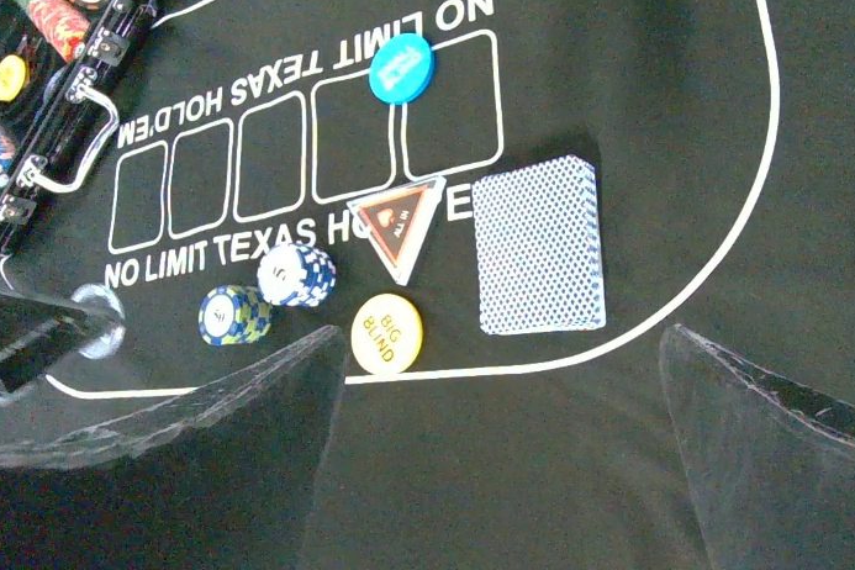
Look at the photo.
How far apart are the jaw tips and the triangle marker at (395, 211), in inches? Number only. 8.2
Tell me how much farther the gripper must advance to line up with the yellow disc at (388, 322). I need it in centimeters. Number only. 10.6
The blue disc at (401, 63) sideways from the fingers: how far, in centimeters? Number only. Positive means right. -6.8
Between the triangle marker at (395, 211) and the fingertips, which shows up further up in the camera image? the triangle marker at (395, 211)
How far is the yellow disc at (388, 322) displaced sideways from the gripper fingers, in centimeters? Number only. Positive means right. -7.1
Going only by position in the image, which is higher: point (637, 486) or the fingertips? the fingertips
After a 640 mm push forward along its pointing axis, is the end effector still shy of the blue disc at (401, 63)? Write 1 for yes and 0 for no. 0
